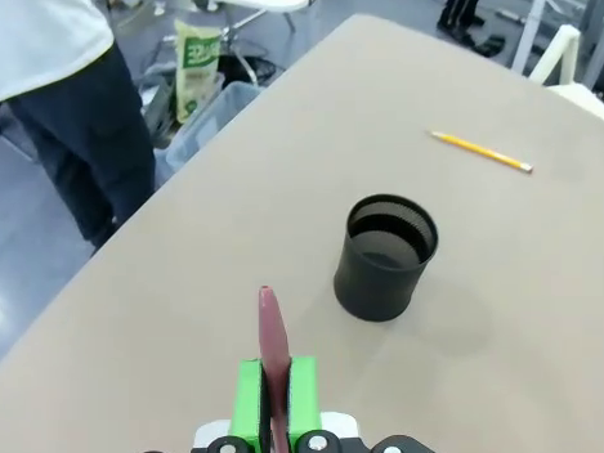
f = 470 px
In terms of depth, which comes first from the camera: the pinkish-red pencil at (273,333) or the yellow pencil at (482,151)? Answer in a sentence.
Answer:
The pinkish-red pencil is closer.
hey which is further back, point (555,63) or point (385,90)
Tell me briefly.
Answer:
Probably point (555,63).
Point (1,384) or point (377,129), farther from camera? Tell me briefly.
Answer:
Farther: point (377,129)
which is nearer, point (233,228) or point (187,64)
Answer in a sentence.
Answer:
Point (233,228) sits closer.
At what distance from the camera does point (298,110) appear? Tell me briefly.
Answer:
Depth: 64.8 cm.
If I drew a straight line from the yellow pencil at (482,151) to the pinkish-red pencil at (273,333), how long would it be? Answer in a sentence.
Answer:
I get 56.0 cm.
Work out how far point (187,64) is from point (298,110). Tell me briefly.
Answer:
Around 123.0 cm, point to point.
